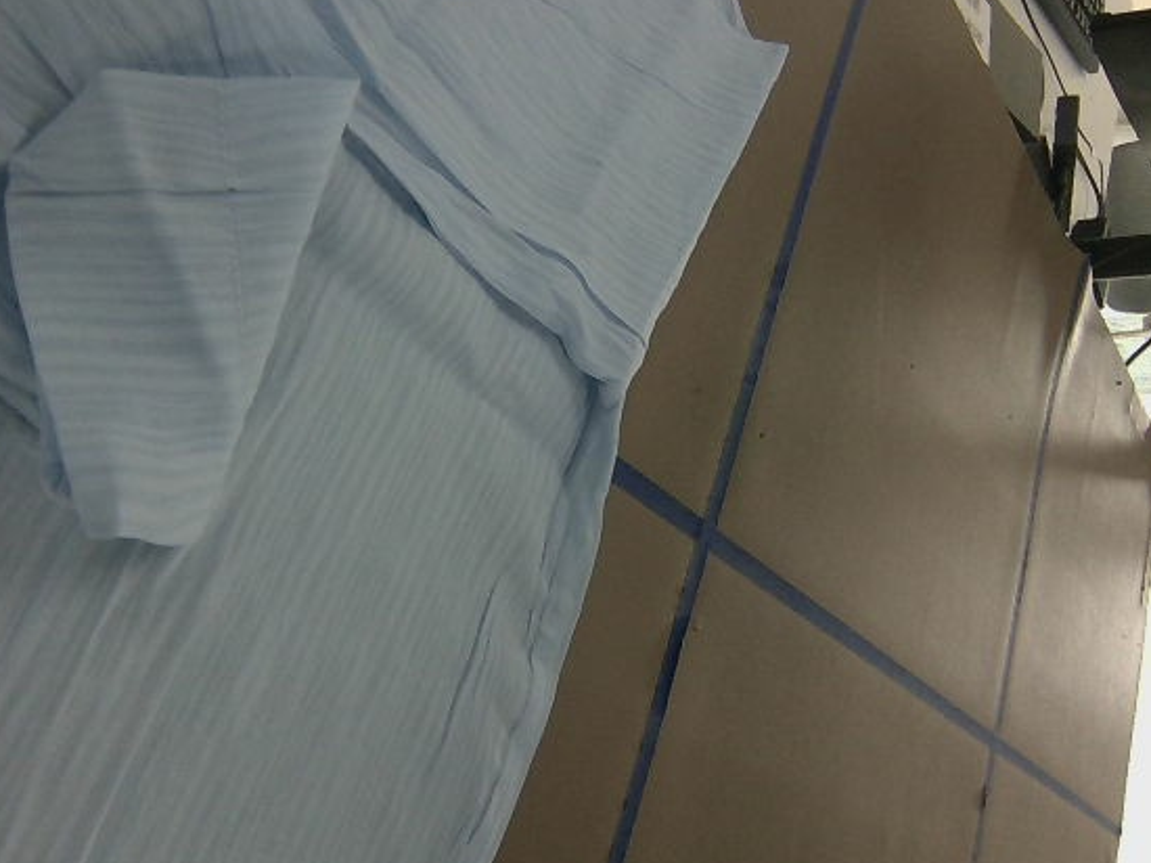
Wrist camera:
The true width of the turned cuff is 6.7 centimetres.
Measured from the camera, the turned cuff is 23.7 centimetres away.
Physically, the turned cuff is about 10.3 centimetres in length.
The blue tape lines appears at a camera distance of 41.7 centimetres.
